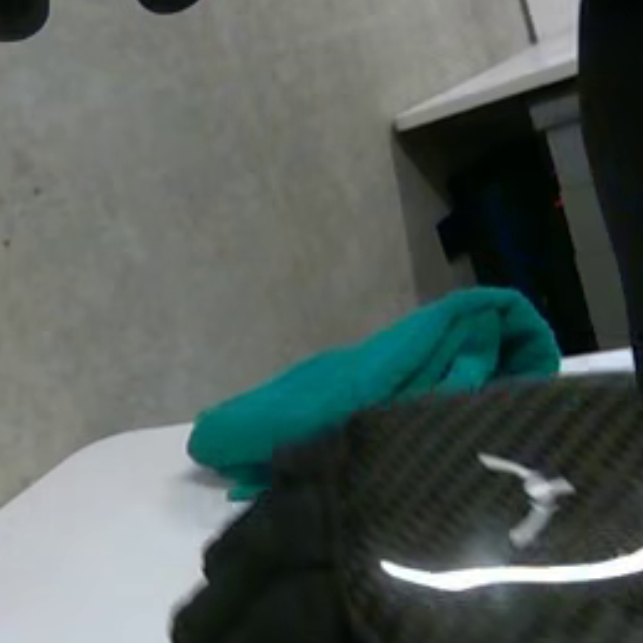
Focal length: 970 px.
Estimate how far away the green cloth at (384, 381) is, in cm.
65.6
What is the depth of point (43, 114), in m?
0.98
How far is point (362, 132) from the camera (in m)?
1.59
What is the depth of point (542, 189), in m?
1.88
